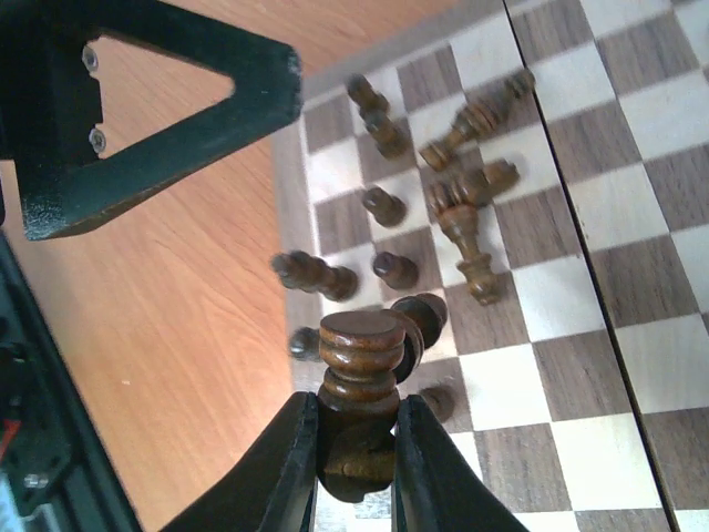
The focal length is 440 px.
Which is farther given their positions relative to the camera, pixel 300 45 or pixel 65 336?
pixel 65 336

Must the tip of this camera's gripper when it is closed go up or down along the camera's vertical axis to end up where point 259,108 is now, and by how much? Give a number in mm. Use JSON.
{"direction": "up", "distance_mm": 65}

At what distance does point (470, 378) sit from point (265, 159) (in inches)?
7.67

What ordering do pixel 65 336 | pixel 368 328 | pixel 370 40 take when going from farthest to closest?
pixel 65 336, pixel 370 40, pixel 368 328

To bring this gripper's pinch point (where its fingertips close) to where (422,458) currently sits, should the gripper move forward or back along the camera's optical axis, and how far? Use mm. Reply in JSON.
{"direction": "back", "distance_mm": 33}

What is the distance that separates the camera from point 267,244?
275 millimetres

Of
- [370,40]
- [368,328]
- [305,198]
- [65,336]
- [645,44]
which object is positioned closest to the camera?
[368,328]

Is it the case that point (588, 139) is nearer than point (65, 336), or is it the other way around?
point (588, 139)

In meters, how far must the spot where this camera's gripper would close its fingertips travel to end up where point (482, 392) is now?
0.10

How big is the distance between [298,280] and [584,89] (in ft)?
0.48

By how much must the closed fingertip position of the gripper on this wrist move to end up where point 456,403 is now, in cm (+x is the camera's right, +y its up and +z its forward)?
(4.2, -2.6, 8.6)

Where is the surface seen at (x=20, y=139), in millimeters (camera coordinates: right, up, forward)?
(-80, 30, 103)

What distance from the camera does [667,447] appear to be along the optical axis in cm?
14.7

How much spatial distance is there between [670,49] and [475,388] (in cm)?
15.9

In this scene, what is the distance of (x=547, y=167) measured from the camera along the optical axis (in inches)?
7.29

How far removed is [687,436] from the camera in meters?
0.15

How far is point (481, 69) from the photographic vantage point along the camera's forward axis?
20.9 cm

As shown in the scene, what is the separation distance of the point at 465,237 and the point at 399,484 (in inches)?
4.73

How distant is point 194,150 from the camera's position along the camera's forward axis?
0.311 feet

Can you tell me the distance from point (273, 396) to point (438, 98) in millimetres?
185

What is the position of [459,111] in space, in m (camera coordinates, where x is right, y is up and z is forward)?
(0.047, 0.069, 0.194)

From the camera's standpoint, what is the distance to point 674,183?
6.44 inches

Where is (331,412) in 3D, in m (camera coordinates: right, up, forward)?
(-0.004, -0.028, 0.081)

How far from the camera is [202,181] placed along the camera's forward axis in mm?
314

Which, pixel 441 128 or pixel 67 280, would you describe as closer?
pixel 441 128

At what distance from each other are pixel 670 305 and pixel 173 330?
0.28 metres

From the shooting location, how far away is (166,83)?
35.9 cm
